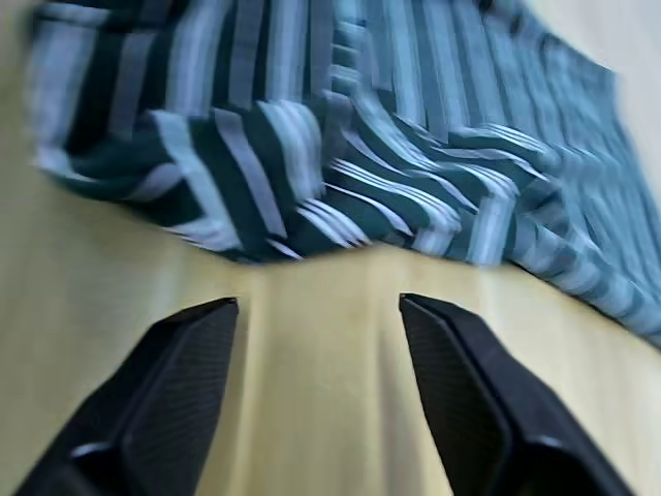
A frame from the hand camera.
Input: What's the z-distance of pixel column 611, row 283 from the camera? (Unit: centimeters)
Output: The depth is 17.7 cm.
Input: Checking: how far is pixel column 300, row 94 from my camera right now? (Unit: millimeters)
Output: Maybe 133 mm.
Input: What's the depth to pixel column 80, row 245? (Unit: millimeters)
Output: The camera is 110 mm from pixel column 80, row 245.
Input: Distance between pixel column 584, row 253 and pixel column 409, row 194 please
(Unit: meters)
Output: 0.115 m
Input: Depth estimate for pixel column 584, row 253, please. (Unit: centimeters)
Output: That's 17.7 cm.
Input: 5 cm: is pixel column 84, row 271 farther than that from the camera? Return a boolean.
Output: true
